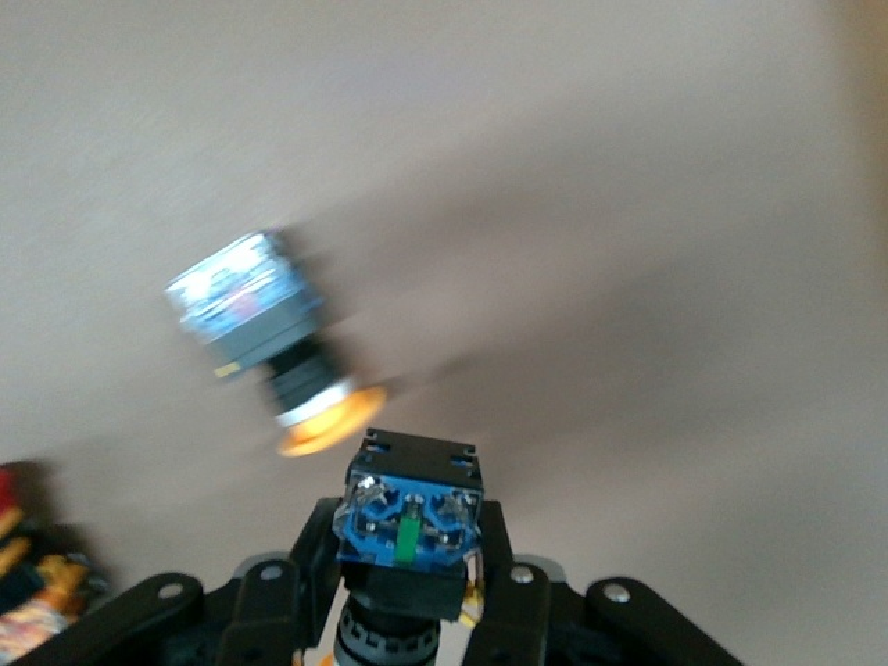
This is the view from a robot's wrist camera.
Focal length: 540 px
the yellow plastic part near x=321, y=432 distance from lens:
20.2 centimeters.
